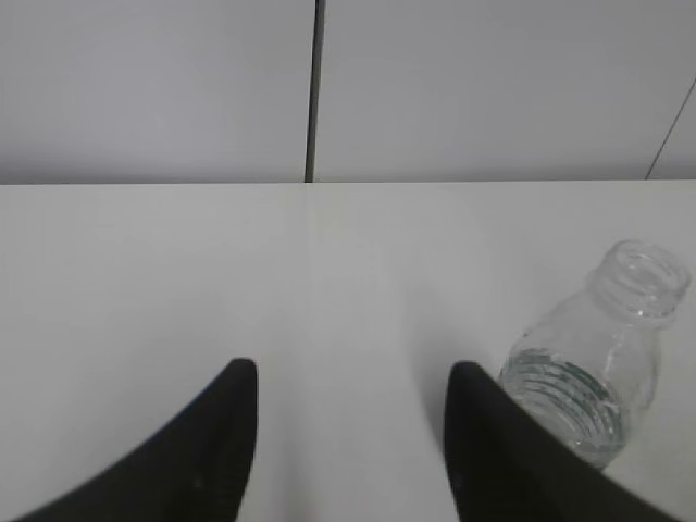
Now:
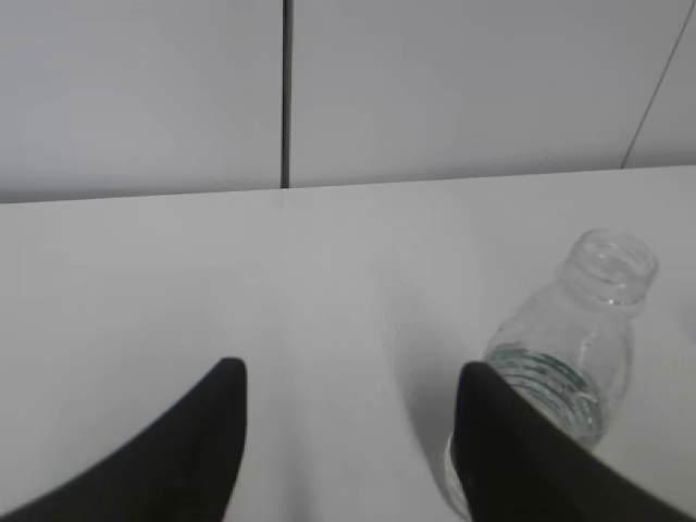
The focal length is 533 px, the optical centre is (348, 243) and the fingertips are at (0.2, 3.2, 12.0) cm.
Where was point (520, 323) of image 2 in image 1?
[546, 330]
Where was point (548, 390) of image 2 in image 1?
[569, 398]
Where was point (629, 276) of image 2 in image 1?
[660, 289]
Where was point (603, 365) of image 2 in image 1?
[628, 376]
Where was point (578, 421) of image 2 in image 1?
[598, 430]
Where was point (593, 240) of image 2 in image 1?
[625, 251]
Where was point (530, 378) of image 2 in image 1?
[551, 385]
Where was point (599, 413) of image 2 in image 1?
[620, 424]
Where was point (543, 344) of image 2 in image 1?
[568, 352]
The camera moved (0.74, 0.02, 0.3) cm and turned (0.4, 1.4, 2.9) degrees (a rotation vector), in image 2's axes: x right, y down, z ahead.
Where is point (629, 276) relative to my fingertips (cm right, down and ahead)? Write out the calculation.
Same point in image 1: (660, 289)
Lens distortion: small
With the camera's turn undone = (660, 289) rotated by (-0.4, -1.4, -2.9) degrees = (645, 277)
Parallax in x = 645 - 629 = 16 px
Pixels from centre = 645 - 348 = 297 px
Depth = (focal length × move right - pixels from centre × move ahead) / parallax = (533 × 0.74 - 297 × 0.3) / 16 = (394.42 - 89.1) / 16 = 305.32 / 16 = 19.1 cm
Right of the camera ≈ 9.9 cm
Down from the camera ≈ 1.2 cm
From the fingertips = (right, down, depth) - fingertips = (9.9, 1.2, 19.1) - (0.2, 3.2, 12.0) = (9.7, -2.0, 7.1) cm
Would closing now pinch that exact spot? no
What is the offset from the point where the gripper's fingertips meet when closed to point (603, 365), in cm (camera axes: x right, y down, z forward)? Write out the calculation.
Same point in image 1: (628, 376)
Lens distortion: small
With the camera's turn undone = (628, 376) rotated by (-0.4, -1.4, -2.9) degrees = (618, 364)
Parallax in x = 618 - 603 = 15 px
Pixels from centre = 618 - 348 = 270 px
Depth = (focal length × move right - pixels from centre × move ahead) / parallax = (533 × 0.74 - 270 × 0.3) / 15 = (394.42 - 81) / 15 = 313.42 / 15 = 20.9 cm
Right of the camera = (x - centre x) × depth / focal length = (603 - 348) × 20.9 / 533 = 10.0 cm
Down from the camera = (y - centre y) × depth / focal length = (365 - 243) × 20.9 / 533 = 4.8 cm
From the fingertips = (right, down, depth) - fingertips = (10.0, 4.8, 20.9) - (0.2, 3.2, 12.0) = (9.8, 1.6, 8.9) cm
Would closing now pinch that exact spot? no
